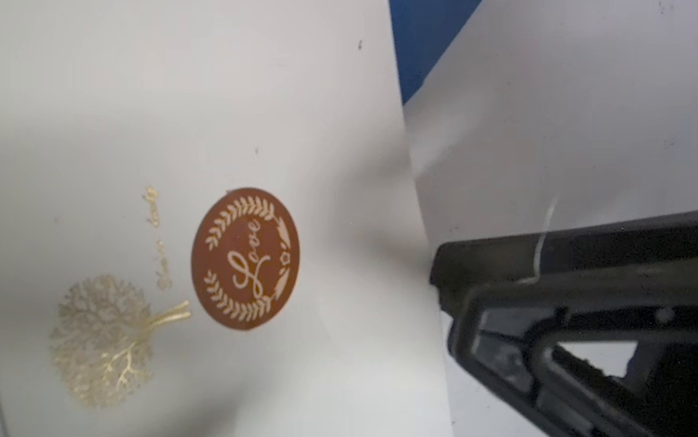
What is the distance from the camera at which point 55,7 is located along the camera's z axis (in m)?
0.085

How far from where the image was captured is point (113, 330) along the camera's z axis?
0.315ft

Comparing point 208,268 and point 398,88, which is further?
point 398,88

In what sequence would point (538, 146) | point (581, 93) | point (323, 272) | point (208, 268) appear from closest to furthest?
1. point (208, 268)
2. point (323, 272)
3. point (538, 146)
4. point (581, 93)

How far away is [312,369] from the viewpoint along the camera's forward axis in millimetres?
136

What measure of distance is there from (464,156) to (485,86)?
0.087 feet

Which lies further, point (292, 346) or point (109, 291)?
point (292, 346)

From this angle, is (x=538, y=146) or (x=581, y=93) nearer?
(x=538, y=146)

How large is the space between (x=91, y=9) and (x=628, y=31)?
11.16 inches

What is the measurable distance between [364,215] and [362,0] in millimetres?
53

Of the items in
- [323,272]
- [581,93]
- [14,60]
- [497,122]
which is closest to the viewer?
[14,60]

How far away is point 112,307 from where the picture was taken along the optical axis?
0.096m

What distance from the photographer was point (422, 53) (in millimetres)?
165

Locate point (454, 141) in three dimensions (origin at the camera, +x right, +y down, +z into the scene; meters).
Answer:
(0.032, -0.023, 0.182)

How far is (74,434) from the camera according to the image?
0.091m

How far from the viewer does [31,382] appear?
85mm

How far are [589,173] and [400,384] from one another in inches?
6.08

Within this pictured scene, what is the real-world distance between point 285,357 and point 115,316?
1.84 inches

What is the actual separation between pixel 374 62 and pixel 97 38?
77 mm

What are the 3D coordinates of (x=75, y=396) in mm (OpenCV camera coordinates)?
(-52, 32, 91)

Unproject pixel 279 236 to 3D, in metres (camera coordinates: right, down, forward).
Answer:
(-0.018, 0.004, 0.126)

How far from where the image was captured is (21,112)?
0.081 m

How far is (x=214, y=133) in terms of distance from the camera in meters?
0.111
